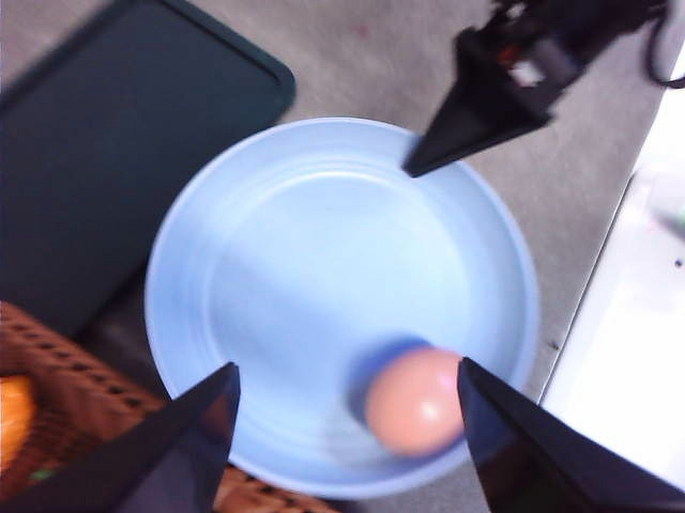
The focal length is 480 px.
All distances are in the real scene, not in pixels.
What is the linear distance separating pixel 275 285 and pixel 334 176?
0.266 feet

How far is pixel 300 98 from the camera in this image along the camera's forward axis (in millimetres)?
391

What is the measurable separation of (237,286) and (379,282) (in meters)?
0.088

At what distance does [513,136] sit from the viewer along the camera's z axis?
254 millimetres

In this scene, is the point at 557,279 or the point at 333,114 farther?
the point at 333,114

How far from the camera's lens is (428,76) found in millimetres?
418

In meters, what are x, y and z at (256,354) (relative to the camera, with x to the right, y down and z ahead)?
(-0.058, 0.057, 0.282)

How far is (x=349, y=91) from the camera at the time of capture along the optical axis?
15.78 inches

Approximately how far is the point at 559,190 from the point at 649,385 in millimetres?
158

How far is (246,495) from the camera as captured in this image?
23.8 centimetres

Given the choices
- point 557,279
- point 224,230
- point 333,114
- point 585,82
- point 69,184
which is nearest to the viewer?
point 224,230

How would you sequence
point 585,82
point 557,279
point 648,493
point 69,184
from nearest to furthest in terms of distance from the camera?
point 648,493
point 69,184
point 557,279
point 585,82

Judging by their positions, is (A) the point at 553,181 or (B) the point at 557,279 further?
(A) the point at 553,181

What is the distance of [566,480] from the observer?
75mm

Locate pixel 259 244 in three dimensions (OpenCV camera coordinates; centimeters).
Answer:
(-6.1, -0.7, 30.8)

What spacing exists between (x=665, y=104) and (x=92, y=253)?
1.596 feet

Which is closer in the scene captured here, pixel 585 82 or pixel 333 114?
pixel 333 114

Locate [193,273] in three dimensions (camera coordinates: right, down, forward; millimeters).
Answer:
(-97, 10, 289)

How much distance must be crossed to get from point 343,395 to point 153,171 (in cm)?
20.8

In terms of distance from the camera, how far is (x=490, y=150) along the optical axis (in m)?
0.398

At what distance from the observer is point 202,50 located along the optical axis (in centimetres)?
39.0

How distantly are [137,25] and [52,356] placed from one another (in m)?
0.276

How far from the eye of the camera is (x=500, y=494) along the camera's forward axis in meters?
0.100
